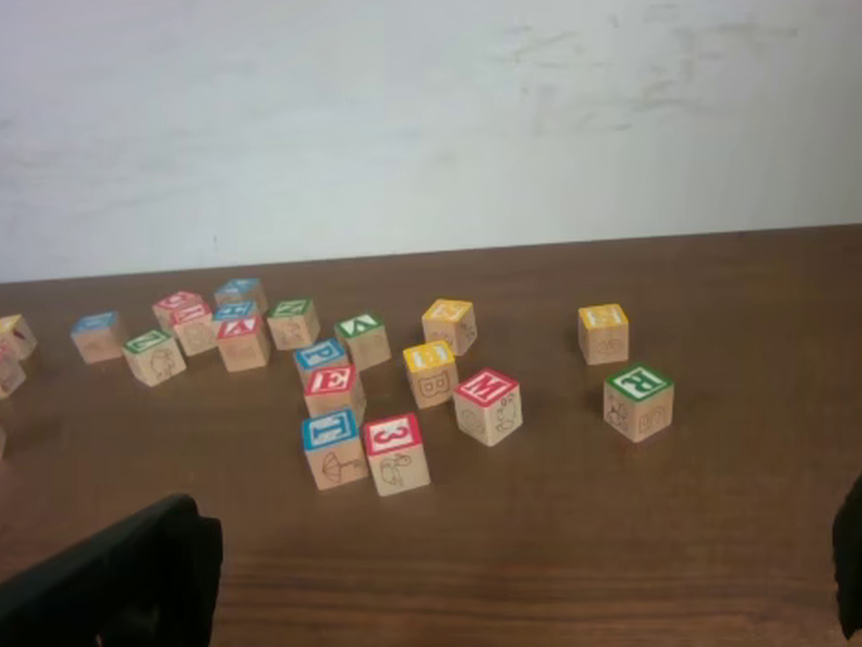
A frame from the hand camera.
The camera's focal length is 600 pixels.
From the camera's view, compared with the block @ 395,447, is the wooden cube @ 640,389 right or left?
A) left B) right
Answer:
B
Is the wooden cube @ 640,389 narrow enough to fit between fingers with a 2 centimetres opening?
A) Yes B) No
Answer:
B
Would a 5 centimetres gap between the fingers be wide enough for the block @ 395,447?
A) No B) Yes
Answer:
B
